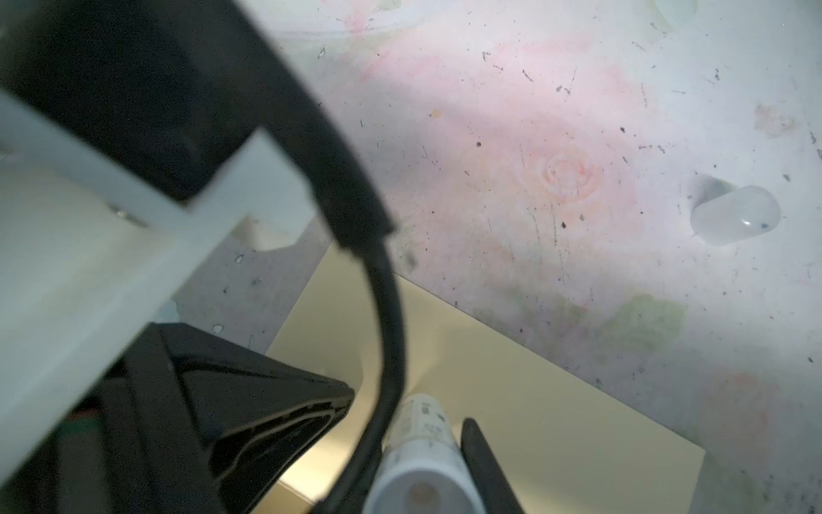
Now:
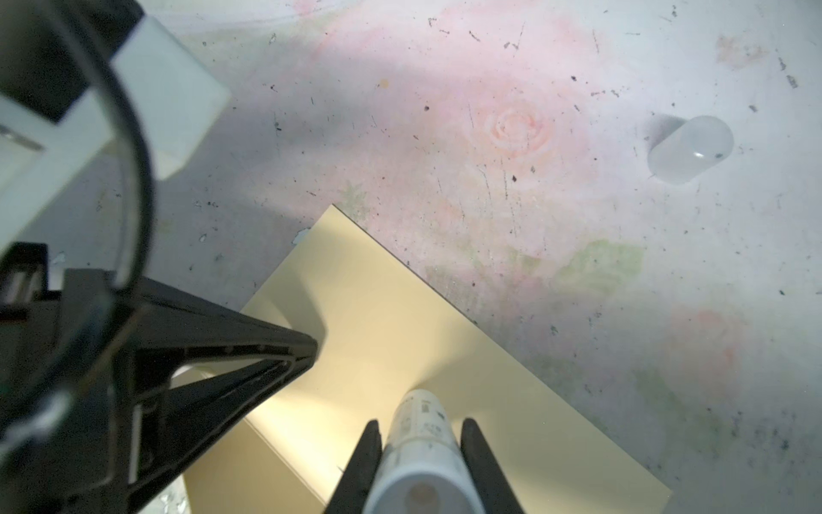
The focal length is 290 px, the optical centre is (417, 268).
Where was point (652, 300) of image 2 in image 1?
[692, 358]
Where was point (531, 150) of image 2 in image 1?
[581, 198]
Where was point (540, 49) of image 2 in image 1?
[591, 97]
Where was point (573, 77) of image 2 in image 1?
[622, 129]
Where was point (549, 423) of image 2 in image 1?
[592, 478]
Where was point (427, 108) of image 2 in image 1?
[479, 144]
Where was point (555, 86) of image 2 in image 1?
[605, 136]
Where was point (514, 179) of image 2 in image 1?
[563, 225]
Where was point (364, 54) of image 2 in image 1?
[416, 81]
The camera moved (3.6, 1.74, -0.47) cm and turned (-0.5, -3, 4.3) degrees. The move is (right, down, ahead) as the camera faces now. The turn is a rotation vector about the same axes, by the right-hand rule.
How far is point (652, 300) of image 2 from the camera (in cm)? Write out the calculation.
Match in image 1: (692, 358)
Lens distortion: small
Without the rotation = (692, 358) rotated by (0.5, 3, -4.3) degrees = (728, 338)
Disparity in x = 728 - 652 = 76 px
Pixels from centre = 728 - 417 = 311 px
Depth = (focal length * move right - pixels from centre * move ahead) / disparity = (290 * 3.6 - 311 * (-0.47)) / 76 = (1044 - (-146.17)) / 76 = 1190.17 / 76 = 15.7 cm
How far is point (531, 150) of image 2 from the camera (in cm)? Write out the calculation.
Match in image 1: (581, 198)
Lens distortion: small
Without the rotation = (581, 198) rotated by (0.5, 3, -4.3) degrees = (596, 180)
Disparity in x = 596 - 531 = 65 px
Pixels from centre = 596 - 417 = 179 px
Depth = (focal length * move right - pixels from centre * move ahead) / disparity = (290 * 3.6 - 179 * (-0.47)) / 65 = (1044 - (-84.13)) / 65 = 1128.13 / 65 = 17.4 cm
